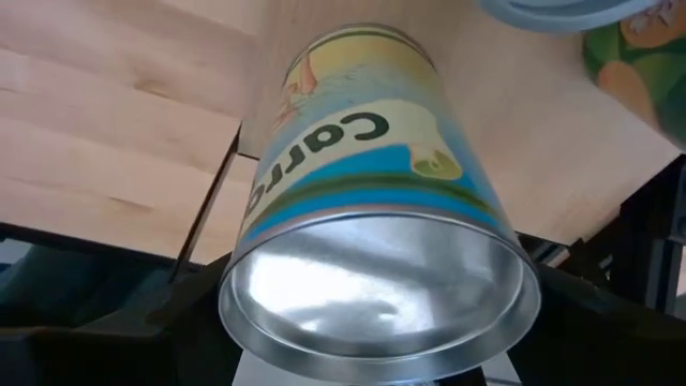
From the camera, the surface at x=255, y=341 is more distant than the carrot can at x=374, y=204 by 2.3cm.
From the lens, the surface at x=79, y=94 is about 19.6cm away.
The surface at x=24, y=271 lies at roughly 29.2cm from the camera.
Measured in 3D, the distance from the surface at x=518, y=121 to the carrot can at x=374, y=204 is 12.3cm.
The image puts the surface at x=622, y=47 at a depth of 11.2cm.
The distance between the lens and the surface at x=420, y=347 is 9.5cm.
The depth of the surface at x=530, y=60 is 13.8cm.
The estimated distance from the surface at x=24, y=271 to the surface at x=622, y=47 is 41.8cm.
